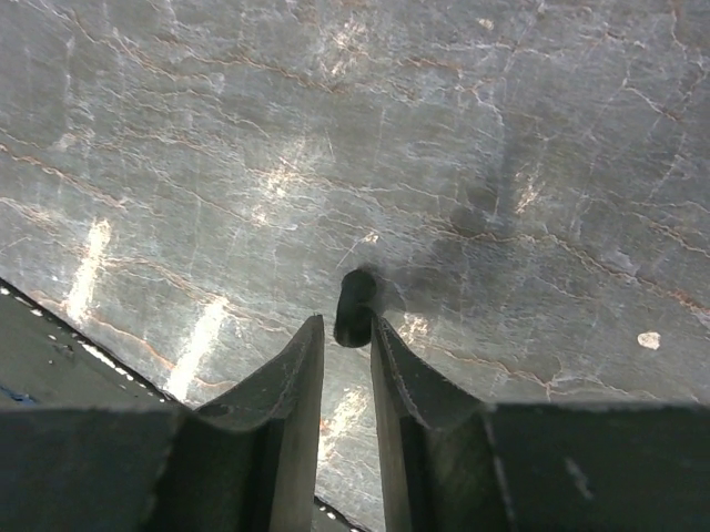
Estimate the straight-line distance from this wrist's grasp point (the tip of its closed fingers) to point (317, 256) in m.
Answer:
0.029

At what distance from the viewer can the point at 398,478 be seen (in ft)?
0.241

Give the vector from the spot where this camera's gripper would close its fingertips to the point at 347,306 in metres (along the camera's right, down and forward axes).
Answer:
(0.000, -0.007, 0.006)

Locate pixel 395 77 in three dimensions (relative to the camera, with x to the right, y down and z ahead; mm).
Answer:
(13, -58, 133)

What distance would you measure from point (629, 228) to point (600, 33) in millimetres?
56

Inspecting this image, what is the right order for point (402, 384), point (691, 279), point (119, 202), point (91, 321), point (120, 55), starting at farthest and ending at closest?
point (91, 321) → point (119, 202) → point (120, 55) → point (691, 279) → point (402, 384)

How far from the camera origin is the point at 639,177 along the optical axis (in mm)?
126

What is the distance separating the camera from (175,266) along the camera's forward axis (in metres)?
0.178

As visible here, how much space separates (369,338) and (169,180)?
9.7 cm

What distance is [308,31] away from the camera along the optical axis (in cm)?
13.4

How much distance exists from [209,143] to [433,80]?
0.266 ft

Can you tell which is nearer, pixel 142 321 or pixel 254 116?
pixel 254 116

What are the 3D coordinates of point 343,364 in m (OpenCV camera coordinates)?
(-0.004, 0.039, 0.175)

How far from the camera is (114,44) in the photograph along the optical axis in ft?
0.496

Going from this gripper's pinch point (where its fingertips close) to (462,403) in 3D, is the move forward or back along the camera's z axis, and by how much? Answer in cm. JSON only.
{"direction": "back", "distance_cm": 7.2}

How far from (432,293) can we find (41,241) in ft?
0.567

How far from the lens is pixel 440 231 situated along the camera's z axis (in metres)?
0.146

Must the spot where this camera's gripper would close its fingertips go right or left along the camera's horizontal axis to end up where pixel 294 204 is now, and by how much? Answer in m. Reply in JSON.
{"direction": "left", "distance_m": 0.019}

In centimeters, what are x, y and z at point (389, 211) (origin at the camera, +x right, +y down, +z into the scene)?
(1.3, -1.9, 14.8)

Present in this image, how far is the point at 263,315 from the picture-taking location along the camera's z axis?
6.93 inches

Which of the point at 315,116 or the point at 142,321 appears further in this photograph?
the point at 142,321

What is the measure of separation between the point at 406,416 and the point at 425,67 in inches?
4.10

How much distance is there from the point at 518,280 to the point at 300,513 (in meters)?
0.099

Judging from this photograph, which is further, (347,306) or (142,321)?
(142,321)

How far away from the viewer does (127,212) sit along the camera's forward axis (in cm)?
17.5

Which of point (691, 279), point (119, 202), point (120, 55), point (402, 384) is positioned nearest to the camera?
point (402, 384)

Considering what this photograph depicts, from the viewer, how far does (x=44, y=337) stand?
0.694 ft
